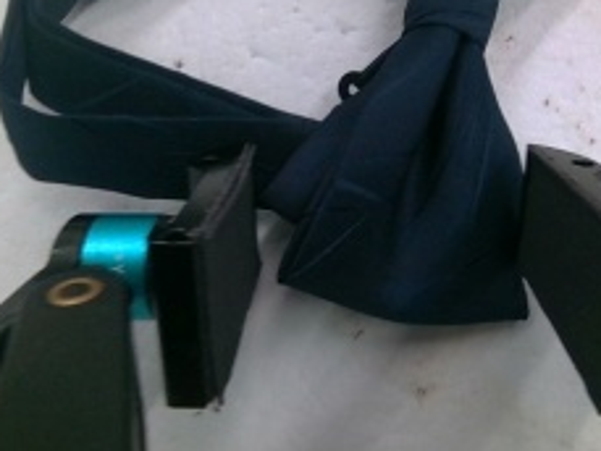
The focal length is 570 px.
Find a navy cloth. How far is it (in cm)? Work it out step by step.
Location: (392, 179)
Endpoints: (10, 1), (489, 82)
Span in pixels = sqrt((489 - 10)^2 + (82 - 1)^2) = 486 px
True span ≈ 7.9 cm
Depth = focal length * true span / span in pixels = 570 * 7.9 / 486 = 9.3 cm
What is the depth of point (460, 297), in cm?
9.0
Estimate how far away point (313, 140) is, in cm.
9.1
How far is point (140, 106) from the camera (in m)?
0.094
